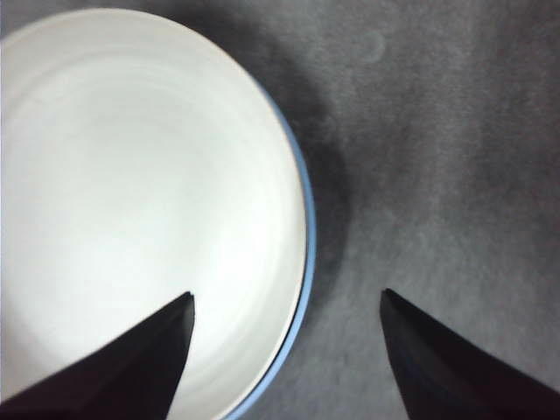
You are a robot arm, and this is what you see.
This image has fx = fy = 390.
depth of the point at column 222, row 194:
201 mm
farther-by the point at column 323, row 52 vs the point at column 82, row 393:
123 mm
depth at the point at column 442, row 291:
174 mm
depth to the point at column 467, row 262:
172 mm
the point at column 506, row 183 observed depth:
169 mm
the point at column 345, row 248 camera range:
188 mm
